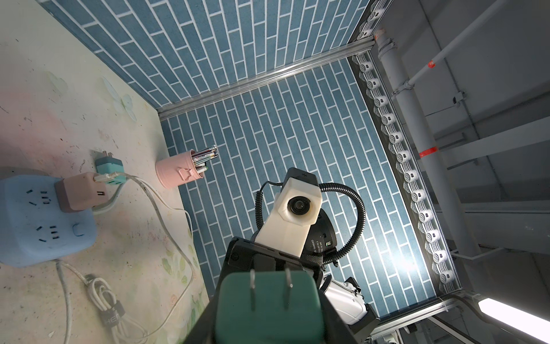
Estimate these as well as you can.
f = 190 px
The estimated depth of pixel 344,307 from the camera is 37.3 centimeters.
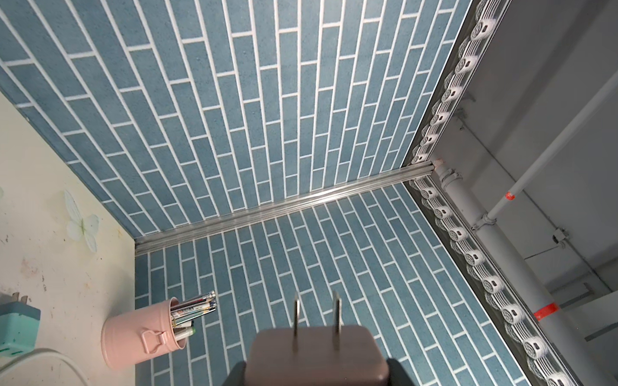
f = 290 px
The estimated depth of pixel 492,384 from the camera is 63.5 centimeters.
